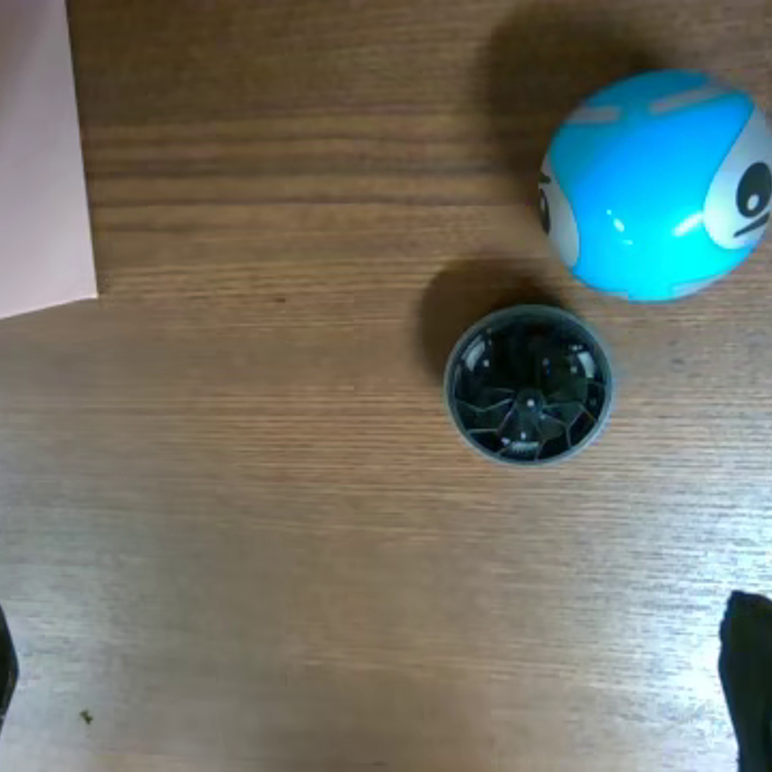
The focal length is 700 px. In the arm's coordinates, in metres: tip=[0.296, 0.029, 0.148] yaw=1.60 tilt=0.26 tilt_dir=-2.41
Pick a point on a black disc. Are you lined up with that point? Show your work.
Black disc: at (528, 376)
Going straight down, the gripper lands at: (426, 380)
Error right in the image ≈ 0.033 m
Error up in the image ≈ 0.009 m
Image right, in the arm's axes = (cos(yaw), sin(yaw)) = (cos(1.60), sin(1.60)) = (-0.029, 1.000)
Image up, in the arm's axes = (-sin(yaw), cos(yaw)) = (-1.000, -0.029)
Move = error right * image right + error up * image up = 0.033 * (-0.029, 1.000) + 0.009 * (-1.000, -0.029) = (-0.010, 0.033) m
Goal = tip + move = (0.296, 0.029) + (-0.010, 0.033) = (0.286, 0.062) m
Length of the move = sqrt((-0.010)^2 + 0.033^2) = 0.034 m
Lined up (within 0.02 m)? 0.034 >= 0.02, so no
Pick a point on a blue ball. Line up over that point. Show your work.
Blue ball: at (661, 174)
Going straight down, the gripper lands at: (426, 380)
Error right in the image ≈ 0.058 m
Error up in the image ≈ 0.067 m
Image right, in the arm's axes = (cos(yaw), sin(yaw)) = (cos(1.60), sin(1.60)) = (-0.029, 1.000)
Image up, in the arm's axes = (-sin(yaw), cos(yaw)) = (-1.000, -0.029)
Move = error right * image right + error up * image up = 0.058 * (-0.029, 1.000) + 0.067 * (-1.000, -0.029) = (-0.069, 0.056) m
Goal = tip + move = (0.296, 0.029) + (-0.069, 0.056) = (0.227, 0.085) m
Length of the move = sqrt((-0.069)^2 + 0.056^2) = 0.089 m
Already lined up (within 0.02 m)? 0.089 >= 0.02, so no
